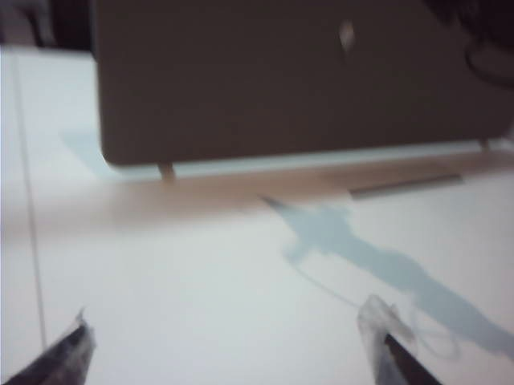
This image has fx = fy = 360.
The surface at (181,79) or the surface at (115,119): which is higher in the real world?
The surface at (181,79)
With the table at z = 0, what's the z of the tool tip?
9.5 in
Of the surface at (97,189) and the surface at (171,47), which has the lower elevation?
The surface at (97,189)
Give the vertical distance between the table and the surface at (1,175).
0.0 in
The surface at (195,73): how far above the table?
6.8 in
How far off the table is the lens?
12.8 in
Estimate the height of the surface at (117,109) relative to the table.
4.6 in
